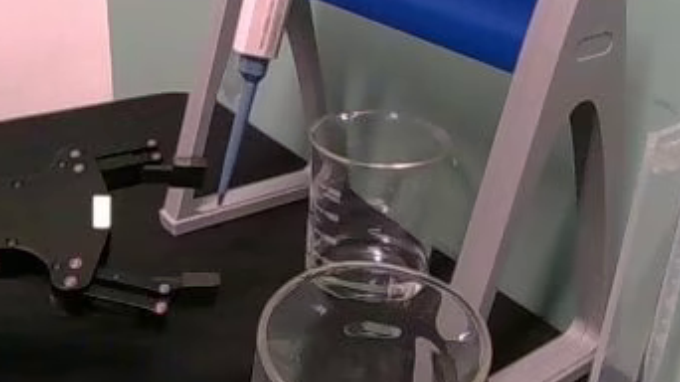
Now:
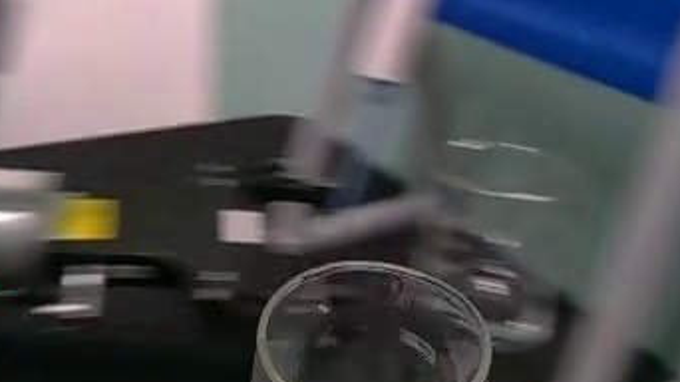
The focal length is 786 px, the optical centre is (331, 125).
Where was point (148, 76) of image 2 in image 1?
[38, 61]
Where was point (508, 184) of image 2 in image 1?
[383, 153]
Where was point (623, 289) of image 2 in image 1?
[475, 250]
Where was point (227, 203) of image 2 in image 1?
[85, 189]
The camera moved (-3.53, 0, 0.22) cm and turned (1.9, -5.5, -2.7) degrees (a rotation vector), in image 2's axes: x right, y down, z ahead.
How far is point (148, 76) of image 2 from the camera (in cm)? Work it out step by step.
In image 1: (38, 61)
Lens distortion: small
Without the rotation = (38, 61) rotated by (-1.9, 5.5, 2.7) degrees = (124, 77)
Shift in x = 124 - 148 = -24 px
Pixels from centre = 124 - 331 = -207 px
Depth = (focal length * move right - pixels from centre * move ahead) / shift = (786 * (-3.53) - (-207) * 0.22) / (-24) = (-2774.58 - (-45.54)) / (-24) = -2729.04 / (-24) = 113.7 cm
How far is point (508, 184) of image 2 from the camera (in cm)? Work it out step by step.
In image 1: (383, 153)
Lens distortion: small
Without the rotation = (383, 153) rotated by (-1.9, 5.5, 2.7) degrees = (458, 184)
Shift in x = 458 - 508 = -50 px
Pixels from centre = 458 - 331 = 127 px
Depth = (focal length * move right - pixels from centre * move ahead) / shift = (786 * (-3.53) - 127 * 0.22) / (-50) = (-2774.58 - 27.94) / (-50) = -2802.52 / (-50) = 56.1 cm
